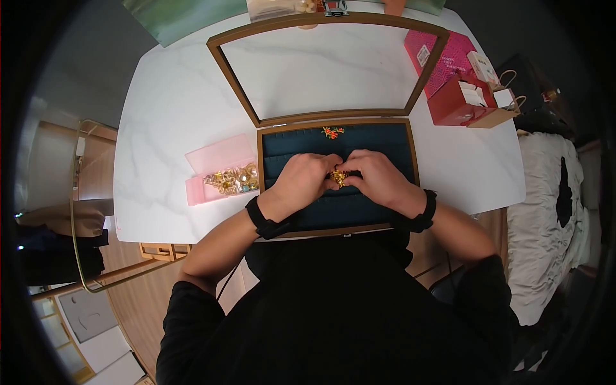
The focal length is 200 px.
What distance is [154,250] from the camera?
1.070 meters

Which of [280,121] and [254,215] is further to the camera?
[280,121]

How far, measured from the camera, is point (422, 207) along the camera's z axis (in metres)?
0.298

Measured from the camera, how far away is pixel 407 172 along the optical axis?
40.3cm

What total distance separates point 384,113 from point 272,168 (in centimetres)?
28.0

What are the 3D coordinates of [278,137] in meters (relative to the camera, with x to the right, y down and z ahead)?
(-0.080, -0.139, 0.424)

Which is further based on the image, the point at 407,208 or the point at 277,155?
the point at 277,155

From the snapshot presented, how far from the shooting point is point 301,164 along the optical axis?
324mm

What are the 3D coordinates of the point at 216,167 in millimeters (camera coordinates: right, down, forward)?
(-240, -78, 437)

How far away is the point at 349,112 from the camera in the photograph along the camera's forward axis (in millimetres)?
392

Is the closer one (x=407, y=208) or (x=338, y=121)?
(x=407, y=208)

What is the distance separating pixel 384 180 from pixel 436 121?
27.8 centimetres

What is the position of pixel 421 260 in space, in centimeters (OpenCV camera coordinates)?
(67.9, 39.1, 107.4)

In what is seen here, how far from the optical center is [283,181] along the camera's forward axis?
33.6cm

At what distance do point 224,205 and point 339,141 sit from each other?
0.305 m

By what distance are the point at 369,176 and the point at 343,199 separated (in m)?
0.098

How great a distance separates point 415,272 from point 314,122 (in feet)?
3.792

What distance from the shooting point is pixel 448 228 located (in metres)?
0.284

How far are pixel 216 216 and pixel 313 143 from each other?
0.293 meters

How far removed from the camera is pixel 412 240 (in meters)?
1.104

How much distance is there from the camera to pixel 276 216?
1.054 ft
